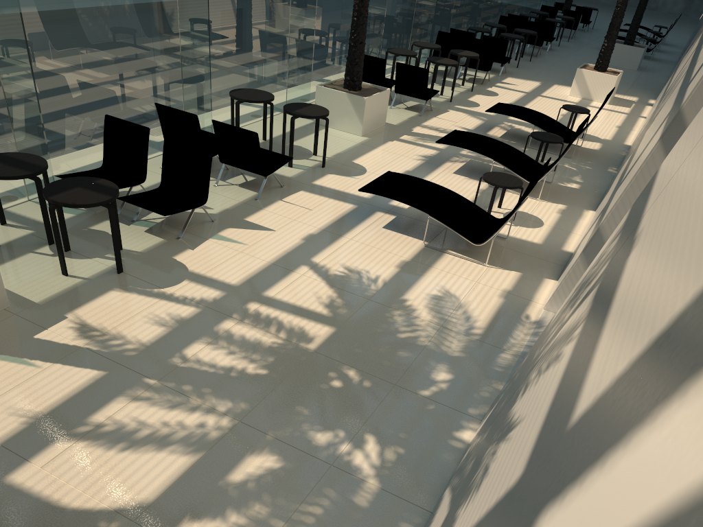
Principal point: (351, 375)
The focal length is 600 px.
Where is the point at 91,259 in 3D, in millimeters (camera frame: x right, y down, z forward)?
(-2733, -1218, 6294)

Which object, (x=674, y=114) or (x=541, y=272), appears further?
(x=541, y=272)

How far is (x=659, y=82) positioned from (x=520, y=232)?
557 inches

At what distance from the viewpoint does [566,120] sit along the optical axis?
13234 millimetres

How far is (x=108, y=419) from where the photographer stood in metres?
4.50

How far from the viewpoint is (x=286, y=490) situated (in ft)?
13.6

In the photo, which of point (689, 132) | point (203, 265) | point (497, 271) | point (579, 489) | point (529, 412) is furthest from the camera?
point (497, 271)

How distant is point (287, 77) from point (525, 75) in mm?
8877

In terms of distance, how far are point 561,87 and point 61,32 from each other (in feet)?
43.8

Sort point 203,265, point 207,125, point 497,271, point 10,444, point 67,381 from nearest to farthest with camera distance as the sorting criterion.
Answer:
point 10,444 < point 67,381 < point 203,265 < point 497,271 < point 207,125

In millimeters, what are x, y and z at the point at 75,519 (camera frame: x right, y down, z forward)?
(-1747, 912, 3784)

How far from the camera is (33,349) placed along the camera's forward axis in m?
5.03

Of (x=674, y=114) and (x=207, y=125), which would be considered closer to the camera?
(x=674, y=114)

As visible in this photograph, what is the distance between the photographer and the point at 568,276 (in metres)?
6.22

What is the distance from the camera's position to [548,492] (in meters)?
1.38

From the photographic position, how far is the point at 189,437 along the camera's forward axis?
4.44m

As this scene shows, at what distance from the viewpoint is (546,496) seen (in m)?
1.38

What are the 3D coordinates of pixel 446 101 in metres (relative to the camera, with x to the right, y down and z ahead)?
(2.11, -6.07, 13.31)

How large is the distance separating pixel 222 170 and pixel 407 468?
5537 mm

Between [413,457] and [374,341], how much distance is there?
1.51m

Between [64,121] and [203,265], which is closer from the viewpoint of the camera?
[203,265]

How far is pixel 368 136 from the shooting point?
10699mm

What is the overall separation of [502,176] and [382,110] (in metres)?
3.74
